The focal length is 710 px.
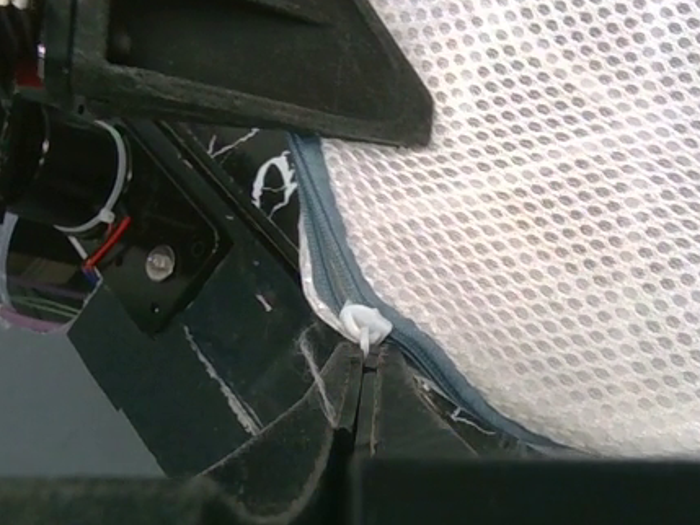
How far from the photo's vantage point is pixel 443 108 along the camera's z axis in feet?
0.561

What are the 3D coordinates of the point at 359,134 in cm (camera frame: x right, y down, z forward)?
(0.3, -2.9, 16.1)

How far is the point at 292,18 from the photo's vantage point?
0.152 m

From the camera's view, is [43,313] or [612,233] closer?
[612,233]

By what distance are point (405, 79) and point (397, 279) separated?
47 mm

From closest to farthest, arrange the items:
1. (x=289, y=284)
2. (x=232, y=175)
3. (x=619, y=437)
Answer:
(x=619, y=437) < (x=289, y=284) < (x=232, y=175)

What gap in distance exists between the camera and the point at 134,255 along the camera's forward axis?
396 millimetres

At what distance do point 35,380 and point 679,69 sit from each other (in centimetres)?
39.0

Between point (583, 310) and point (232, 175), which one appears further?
point (232, 175)

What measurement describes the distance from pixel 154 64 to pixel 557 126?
91mm

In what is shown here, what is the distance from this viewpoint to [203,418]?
354 mm

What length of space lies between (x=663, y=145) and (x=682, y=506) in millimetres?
145

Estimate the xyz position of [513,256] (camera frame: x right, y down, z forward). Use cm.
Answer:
(3.8, -0.1, 16.0)

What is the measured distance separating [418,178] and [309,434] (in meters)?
0.091

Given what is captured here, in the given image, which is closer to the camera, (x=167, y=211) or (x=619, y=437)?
(x=619, y=437)

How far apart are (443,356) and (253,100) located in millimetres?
70

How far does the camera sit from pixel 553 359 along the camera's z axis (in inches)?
6.18

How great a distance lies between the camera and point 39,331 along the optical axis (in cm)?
43.1

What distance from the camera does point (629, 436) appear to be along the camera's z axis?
152 millimetres

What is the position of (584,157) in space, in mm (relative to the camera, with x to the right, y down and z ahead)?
(55, -25, 163)

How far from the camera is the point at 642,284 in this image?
15.4 centimetres

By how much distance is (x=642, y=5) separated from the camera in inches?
6.41

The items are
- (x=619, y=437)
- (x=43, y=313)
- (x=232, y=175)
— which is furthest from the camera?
(x=43, y=313)
